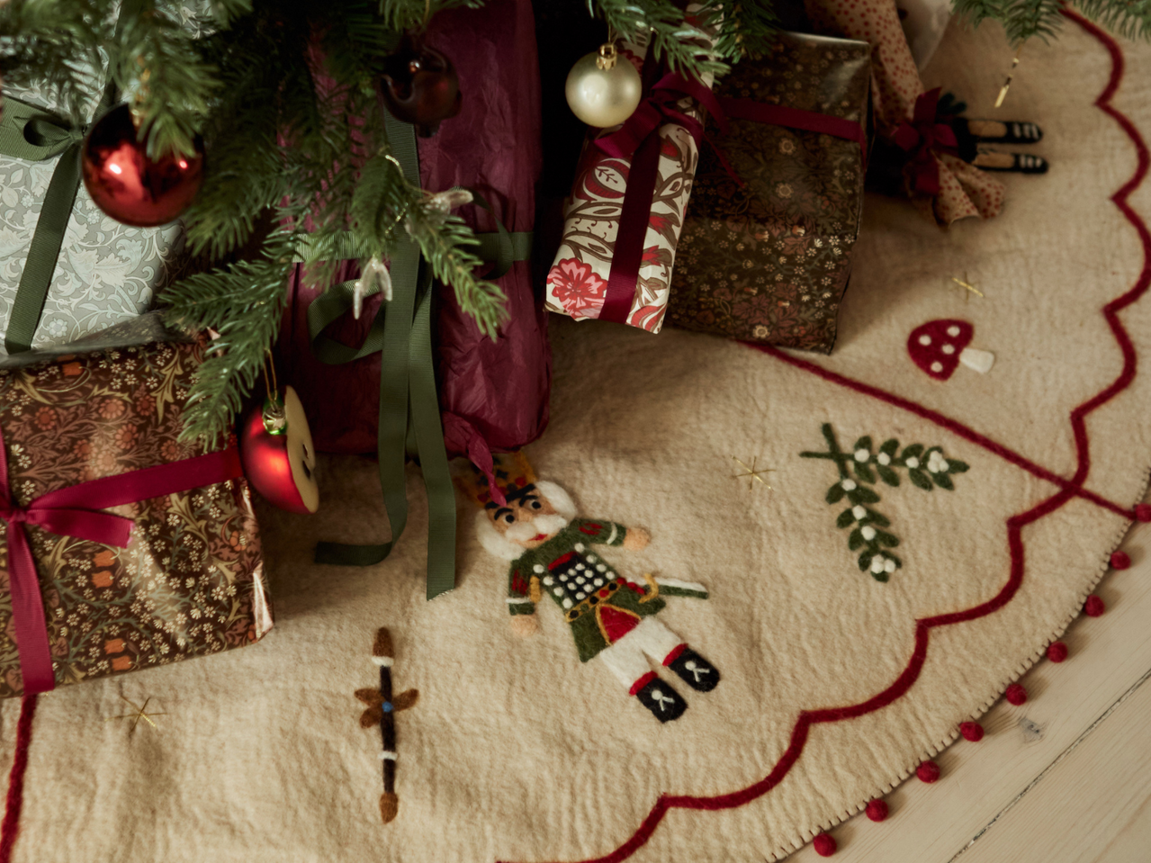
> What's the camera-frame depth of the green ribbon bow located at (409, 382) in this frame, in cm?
87.5 cm
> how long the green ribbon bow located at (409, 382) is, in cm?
27.5 cm
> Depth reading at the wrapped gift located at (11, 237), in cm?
88.1 cm
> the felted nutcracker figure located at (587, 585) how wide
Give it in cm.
10.1 cm
